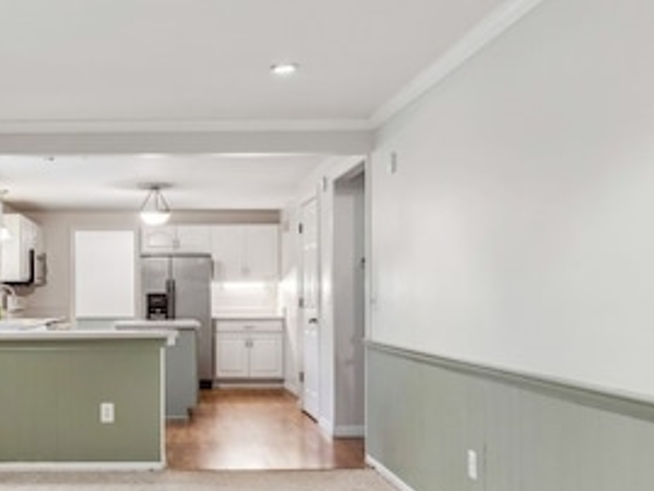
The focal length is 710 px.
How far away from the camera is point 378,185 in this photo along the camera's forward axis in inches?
193

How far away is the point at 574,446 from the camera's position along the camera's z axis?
271cm

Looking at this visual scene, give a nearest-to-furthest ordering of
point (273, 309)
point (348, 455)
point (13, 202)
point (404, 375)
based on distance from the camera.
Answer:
point (404, 375)
point (348, 455)
point (13, 202)
point (273, 309)

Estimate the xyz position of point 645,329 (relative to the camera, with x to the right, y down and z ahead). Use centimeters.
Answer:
(89, 26, 237)

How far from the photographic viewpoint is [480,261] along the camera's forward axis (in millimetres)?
3441

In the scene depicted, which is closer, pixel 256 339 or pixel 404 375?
pixel 404 375

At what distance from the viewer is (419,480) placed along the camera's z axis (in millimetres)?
4117

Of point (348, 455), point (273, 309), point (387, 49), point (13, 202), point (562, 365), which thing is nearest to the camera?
point (562, 365)

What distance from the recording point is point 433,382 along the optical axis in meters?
3.94

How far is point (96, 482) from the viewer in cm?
420

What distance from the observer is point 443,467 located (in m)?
3.80

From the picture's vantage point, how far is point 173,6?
2.85 metres

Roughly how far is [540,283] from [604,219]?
430 millimetres

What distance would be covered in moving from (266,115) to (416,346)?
1.75 metres

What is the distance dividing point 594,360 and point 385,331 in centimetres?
218

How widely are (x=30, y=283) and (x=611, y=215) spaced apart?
267 inches

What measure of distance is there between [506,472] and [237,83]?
2361mm

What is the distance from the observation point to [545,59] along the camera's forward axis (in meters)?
2.95

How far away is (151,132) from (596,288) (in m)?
3.05

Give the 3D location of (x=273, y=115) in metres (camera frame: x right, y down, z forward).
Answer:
(-0.38, -0.84, 4.75)

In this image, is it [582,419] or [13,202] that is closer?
[582,419]

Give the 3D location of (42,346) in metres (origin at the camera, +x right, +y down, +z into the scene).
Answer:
(-1.91, 0.68, 4.48)

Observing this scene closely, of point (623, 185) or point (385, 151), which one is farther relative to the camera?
point (385, 151)
